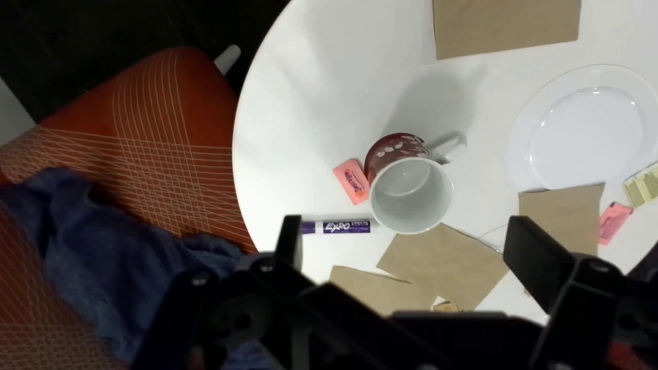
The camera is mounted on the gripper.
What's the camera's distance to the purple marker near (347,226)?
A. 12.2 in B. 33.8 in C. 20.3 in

C. 20.3 in

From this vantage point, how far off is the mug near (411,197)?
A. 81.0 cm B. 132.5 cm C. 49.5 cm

C. 49.5 cm

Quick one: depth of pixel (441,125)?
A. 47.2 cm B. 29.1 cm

A. 47.2 cm

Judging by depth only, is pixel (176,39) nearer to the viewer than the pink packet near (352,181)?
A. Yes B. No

B. No

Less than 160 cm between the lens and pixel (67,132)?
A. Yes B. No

A. Yes

